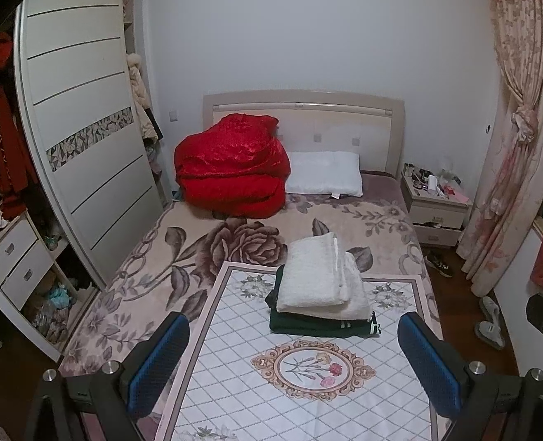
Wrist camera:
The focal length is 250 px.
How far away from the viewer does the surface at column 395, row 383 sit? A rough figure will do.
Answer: about 0.5 metres
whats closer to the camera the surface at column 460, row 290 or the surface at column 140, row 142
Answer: the surface at column 460, row 290
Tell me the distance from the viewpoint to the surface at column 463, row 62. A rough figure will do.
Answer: about 1.4 metres
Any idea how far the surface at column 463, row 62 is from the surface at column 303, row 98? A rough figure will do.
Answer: about 1.5 metres
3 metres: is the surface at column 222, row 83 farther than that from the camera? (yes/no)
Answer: no
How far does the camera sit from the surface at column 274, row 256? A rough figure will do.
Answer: about 1.0 metres
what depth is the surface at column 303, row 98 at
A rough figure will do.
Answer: about 1.8 metres
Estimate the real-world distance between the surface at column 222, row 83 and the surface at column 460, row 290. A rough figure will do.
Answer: about 2.5 metres
